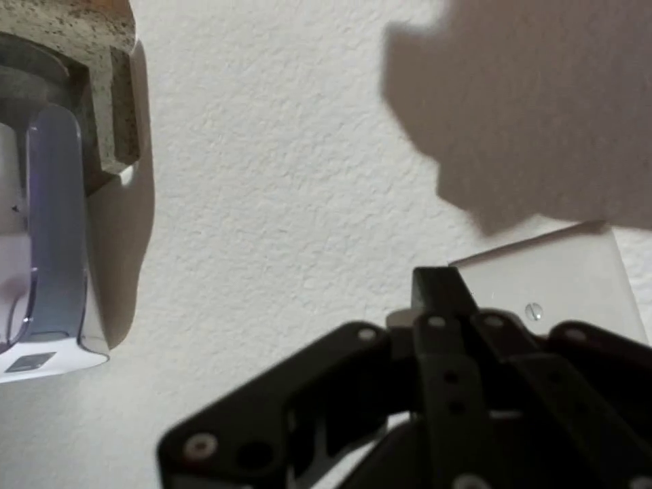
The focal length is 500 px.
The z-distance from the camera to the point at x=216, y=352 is 34.5 centimeters.
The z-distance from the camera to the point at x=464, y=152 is 22.7 centimeters.
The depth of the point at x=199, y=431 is 8.9 centimeters.
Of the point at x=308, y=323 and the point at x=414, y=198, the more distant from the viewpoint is the point at x=308, y=323.
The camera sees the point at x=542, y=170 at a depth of 20.3 centimeters.
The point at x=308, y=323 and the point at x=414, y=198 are 9.7 centimeters apart.
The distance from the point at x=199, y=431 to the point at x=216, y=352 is 26.4 centimeters.
